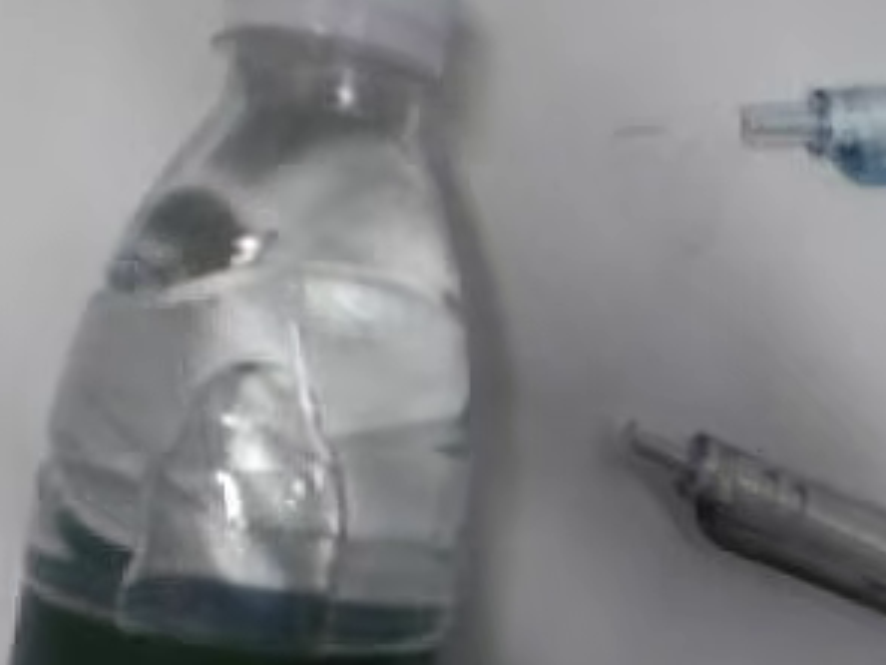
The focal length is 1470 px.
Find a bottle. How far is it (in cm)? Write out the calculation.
Pixel: (240, 558)
Endpoints: (32, 532), (453, 592)
Size in pixels = √((453 − 32)² + (592 − 532)²) = 425 px
Physical size ≈ 5.7 cm
Distance from the camera = focal length × physical size ÷ size in pixels = 1470 × 5.7 ÷ 425 = 19.7 cm
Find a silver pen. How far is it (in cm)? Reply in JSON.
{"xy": [884, 133], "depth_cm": 23.9}
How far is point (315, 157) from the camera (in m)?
0.193
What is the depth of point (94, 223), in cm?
23.4
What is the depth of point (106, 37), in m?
0.232
